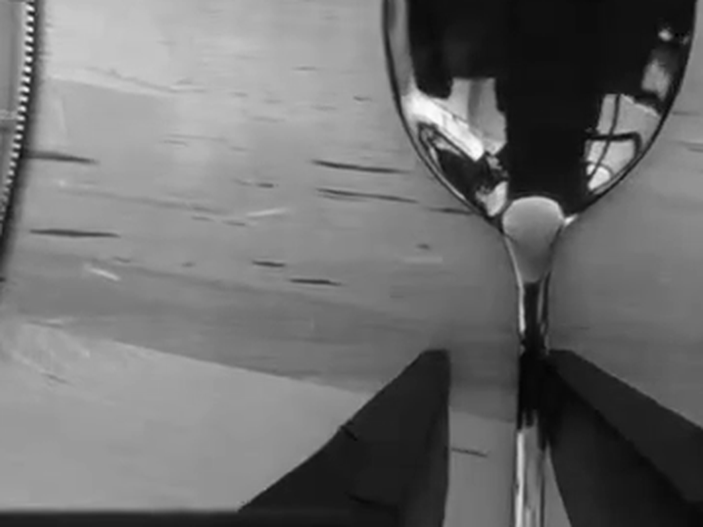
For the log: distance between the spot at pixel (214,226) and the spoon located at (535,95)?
2.2 in
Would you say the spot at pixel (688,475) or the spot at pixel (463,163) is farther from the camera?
the spot at pixel (463,163)
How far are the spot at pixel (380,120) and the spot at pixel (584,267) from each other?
1.6 in
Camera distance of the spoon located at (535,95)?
3.2 in
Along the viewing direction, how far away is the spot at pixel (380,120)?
3.9 in
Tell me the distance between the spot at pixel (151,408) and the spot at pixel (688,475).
3.4 in
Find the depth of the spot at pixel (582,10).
3.1 in
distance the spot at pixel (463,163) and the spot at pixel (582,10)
1.0 in
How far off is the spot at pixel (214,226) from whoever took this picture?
4.2 in
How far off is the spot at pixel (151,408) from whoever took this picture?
4.5 in
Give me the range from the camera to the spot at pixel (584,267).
3.8 in
